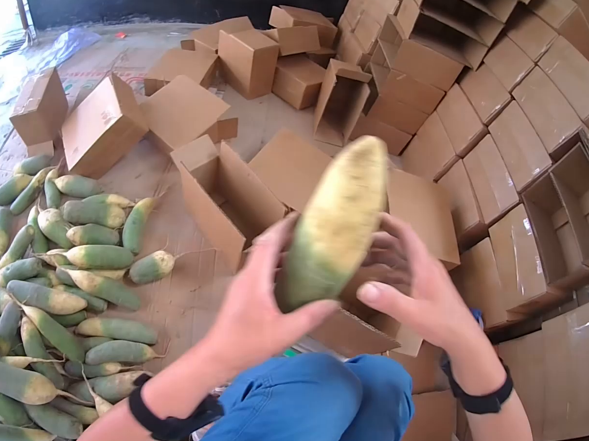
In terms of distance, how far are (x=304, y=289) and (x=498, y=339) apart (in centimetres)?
88.5

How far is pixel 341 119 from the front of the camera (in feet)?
4.147

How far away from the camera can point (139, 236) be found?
0.748 meters

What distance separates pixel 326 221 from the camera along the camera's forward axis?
0.233m

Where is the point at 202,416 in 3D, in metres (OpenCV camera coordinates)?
(-0.088, 0.200, 0.247)

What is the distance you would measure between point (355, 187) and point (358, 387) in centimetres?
23.3

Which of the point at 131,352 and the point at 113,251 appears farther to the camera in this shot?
the point at 113,251

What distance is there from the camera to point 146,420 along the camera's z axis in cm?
19.6

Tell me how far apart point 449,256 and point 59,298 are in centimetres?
100.9

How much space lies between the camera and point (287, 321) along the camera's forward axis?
0.237m

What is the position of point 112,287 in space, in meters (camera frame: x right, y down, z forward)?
(-0.435, 0.159, 0.614)

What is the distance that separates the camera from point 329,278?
0.247 metres

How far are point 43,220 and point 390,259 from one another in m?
0.865

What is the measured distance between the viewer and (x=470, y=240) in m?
0.835

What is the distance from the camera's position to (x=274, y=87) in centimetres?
124.4

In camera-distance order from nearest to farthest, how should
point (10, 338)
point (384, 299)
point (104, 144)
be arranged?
point (384, 299) → point (10, 338) → point (104, 144)

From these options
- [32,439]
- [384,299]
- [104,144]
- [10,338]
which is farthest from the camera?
[104,144]

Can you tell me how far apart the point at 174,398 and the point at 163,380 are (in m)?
0.018

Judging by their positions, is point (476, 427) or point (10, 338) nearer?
point (476, 427)

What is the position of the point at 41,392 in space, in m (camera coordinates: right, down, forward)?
(-0.522, 0.359, 0.380)

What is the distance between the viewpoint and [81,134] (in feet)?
2.364

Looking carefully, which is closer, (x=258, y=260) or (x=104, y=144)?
(x=258, y=260)

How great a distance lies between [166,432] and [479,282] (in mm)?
909
